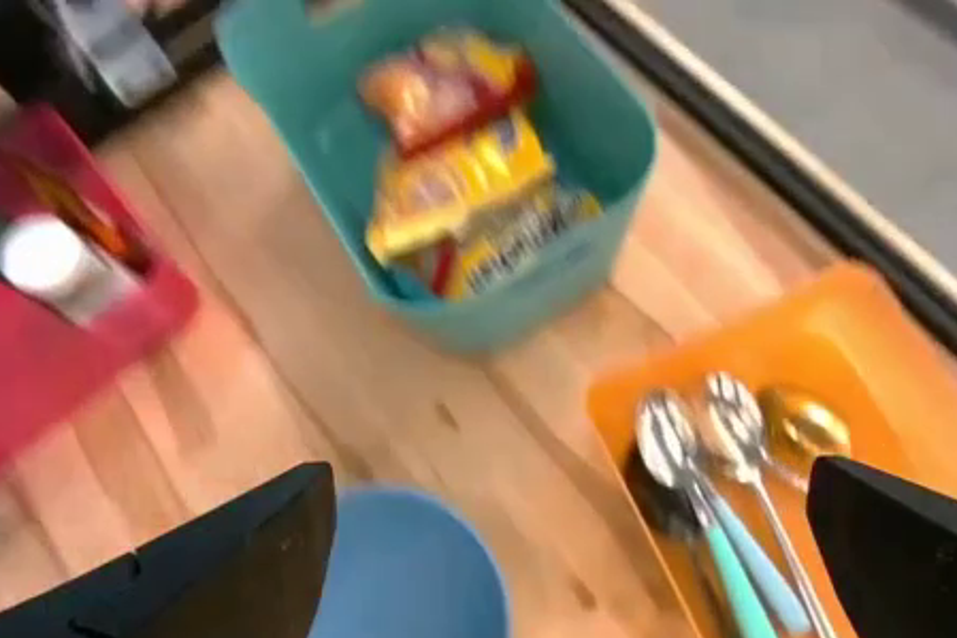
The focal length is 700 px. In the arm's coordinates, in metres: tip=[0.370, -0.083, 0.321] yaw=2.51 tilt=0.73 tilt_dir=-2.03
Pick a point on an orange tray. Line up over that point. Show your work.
Orange tray: at (836, 344)
Spot straight below the gripper: (628, 603)
Offset right in the picture ≈ 0.144 m
Offset up in the picture ≈ 0.160 m
Picture right, in the arm's axes = (cos(yaw), sin(yaw)) = (cos(2.51), sin(2.51)) = (-0.807, 0.590)
Picture up, in the arm's axes = (-sin(yaw), cos(yaw)) = (-0.590, -0.807)
Move = offset right × picture right + offset up × picture up = 0.144 × (-0.807, 0.590) + 0.160 × (-0.590, -0.807) = (-0.211, -0.044) m
Goal = tip + move = (0.370, -0.083) + (-0.211, -0.044) = (0.159, -0.127) m
Distance to move = √((-0.211)² + (-0.044)²) = 0.216 m
Lined up already (within 0.02 m)? 0.216 ≥ 0.02, so no
